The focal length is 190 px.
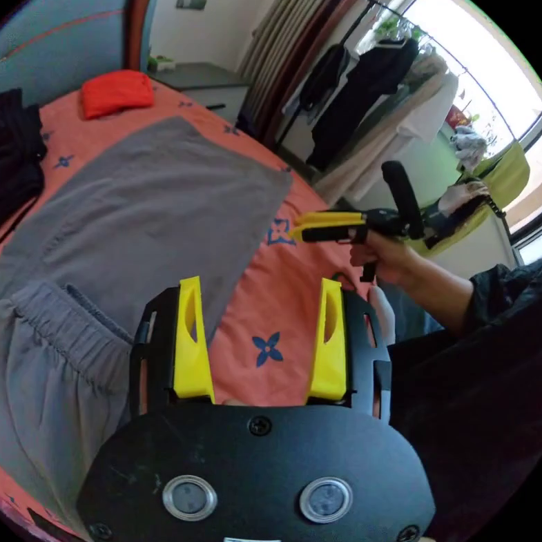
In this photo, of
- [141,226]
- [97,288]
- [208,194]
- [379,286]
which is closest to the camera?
[97,288]

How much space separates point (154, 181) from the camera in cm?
26.0

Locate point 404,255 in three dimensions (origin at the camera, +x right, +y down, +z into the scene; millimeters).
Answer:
(192, -24, 245)

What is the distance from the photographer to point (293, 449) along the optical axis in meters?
0.04

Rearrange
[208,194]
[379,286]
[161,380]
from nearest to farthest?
[161,380], [208,194], [379,286]

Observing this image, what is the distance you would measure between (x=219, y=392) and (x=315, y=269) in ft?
0.80

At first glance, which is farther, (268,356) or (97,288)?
(268,356)

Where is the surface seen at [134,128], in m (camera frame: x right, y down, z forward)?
(-0.298, -0.328, 0.299)

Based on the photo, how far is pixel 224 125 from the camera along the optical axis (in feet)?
1.35

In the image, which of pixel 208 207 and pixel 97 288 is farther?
pixel 208 207

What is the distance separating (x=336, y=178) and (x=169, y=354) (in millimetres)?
923

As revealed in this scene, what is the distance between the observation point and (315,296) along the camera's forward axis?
1.046 ft

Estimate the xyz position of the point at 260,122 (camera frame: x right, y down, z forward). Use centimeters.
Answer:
(-5.4, -114.0, 124.9)

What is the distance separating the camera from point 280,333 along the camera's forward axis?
0.879 ft

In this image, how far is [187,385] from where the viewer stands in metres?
0.06

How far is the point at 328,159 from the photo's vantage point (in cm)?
86.3

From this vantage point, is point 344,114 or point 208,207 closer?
point 208,207

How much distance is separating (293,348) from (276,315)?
0.05m

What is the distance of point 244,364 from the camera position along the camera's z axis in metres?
0.23

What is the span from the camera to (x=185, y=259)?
23.8 centimetres

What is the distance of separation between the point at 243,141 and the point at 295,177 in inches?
6.09

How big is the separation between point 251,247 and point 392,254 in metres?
0.21

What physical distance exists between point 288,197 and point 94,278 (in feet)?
1.19
